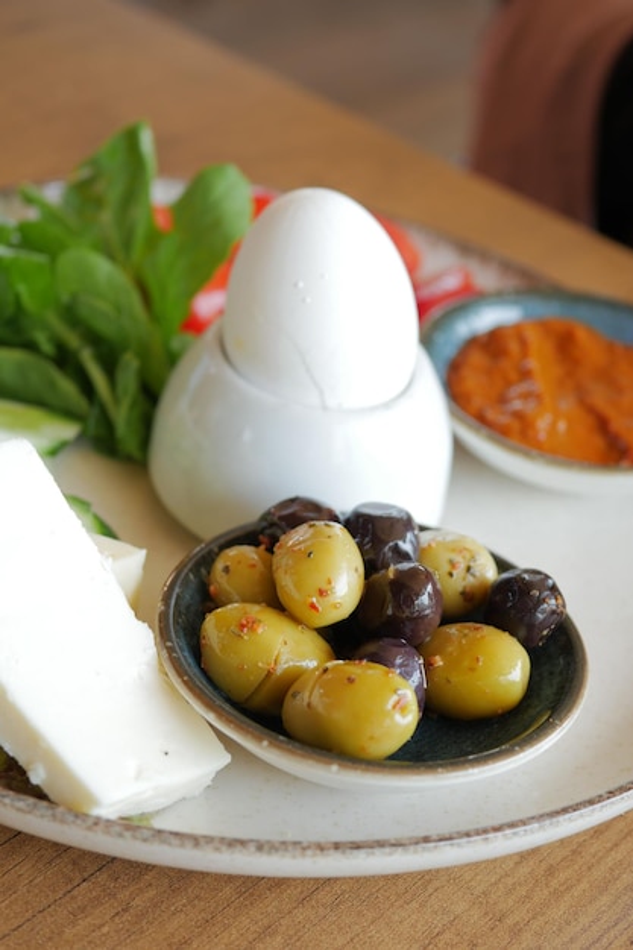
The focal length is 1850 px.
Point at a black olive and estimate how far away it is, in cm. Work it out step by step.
Pixel: (525, 604)
Endpoints: (492, 585), (557, 625)
Size in the image = sqrt((557 - 492)^2 + (625 - 585)^2) = 76 px
True size: about 1.6 cm
Distance = focal length * true size / size in the image = 1850 * 1.6 / 76 = 38.9 cm
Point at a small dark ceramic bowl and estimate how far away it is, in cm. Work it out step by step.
Pixel: (430, 736)
Endpoints: (160, 654), (554, 739)
Size in the image = sqrt((554 - 160)^2 + (739 - 654)^2) = 403 px
True size: about 8.1 cm
Distance = focal length * true size / size in the image = 1850 * 8.1 / 403 = 37.2 cm
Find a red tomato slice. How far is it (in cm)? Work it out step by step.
Pixel: (444, 289)
Endpoints: (418, 302), (472, 276)
Size in the image = sqrt((472 - 418)^2 + (302 - 276)^2) = 60 px
True size: about 1.8 cm
Distance = focal length * true size / size in the image = 1850 * 1.8 / 60 = 55.5 cm
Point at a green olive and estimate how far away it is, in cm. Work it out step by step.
Pixel: (351, 709)
Endpoints: (283, 706), (418, 714)
Size in the image = sqrt((418 - 283)^2 + (714 - 706)^2) = 135 px
True size: about 2.6 cm
Distance = focal length * true size / size in the image = 1850 * 2.6 / 135 = 35.6 cm
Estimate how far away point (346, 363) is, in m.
0.421
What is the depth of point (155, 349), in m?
0.476
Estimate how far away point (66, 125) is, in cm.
64.4
